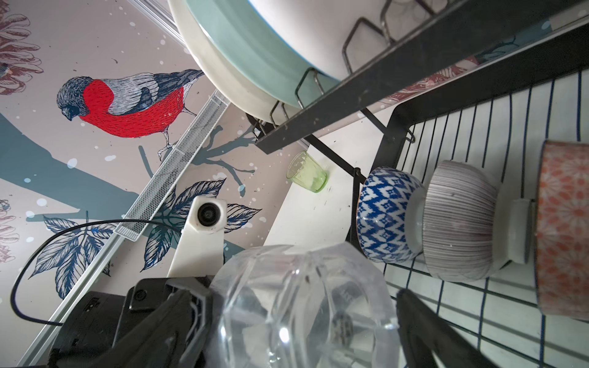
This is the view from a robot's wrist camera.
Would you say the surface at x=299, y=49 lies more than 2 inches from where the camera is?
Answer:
Yes.
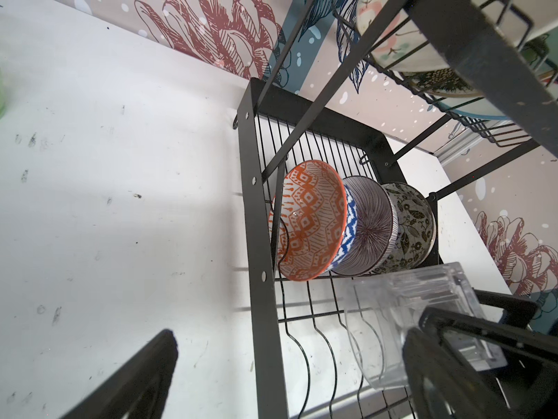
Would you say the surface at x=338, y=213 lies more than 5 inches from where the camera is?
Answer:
Yes.
